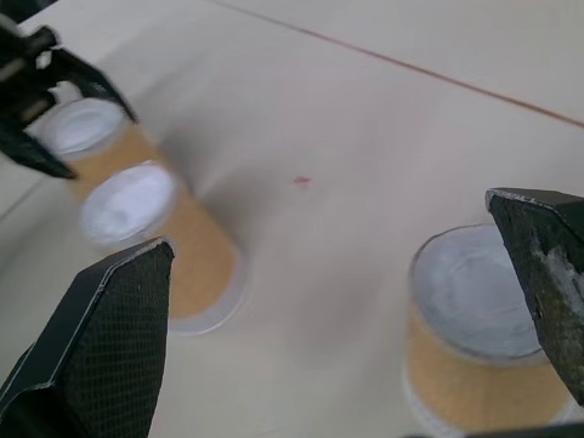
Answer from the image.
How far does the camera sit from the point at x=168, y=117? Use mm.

404 millimeters

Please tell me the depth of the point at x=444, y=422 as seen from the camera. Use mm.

196 millimeters

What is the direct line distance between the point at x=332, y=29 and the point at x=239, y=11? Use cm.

12 centimeters

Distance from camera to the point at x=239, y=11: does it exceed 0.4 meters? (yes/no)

yes

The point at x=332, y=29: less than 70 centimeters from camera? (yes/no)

yes

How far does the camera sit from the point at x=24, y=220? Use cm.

36 centimeters

